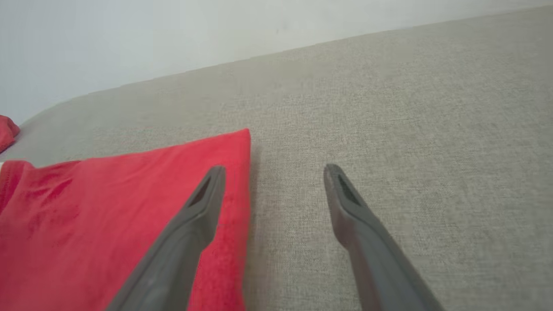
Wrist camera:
Q1. Estimate the camera's range to the spot at x=339, y=14. Give it in meters. Number only.
A1. 0.51

Q2. The spot at x=174, y=271 nearer to the lens than the spot at x=191, y=113? Yes or no?
A2. yes

Q3. When you look at this picture and think about how far things are from the camera, which would you say is nearer, the spot at x=254, y=189 or the spot at x=390, y=245?
A3. spot at x=390, y=245

Q4. In this photo, does the spot at x=148, y=7 lie less than 0.36 metres from the point the shot was taken from? Yes or no?
A4. no

Q5. Checking: how far is the spot at x=342, y=263 from my camera right now (meters)? Number only.
A5. 0.13

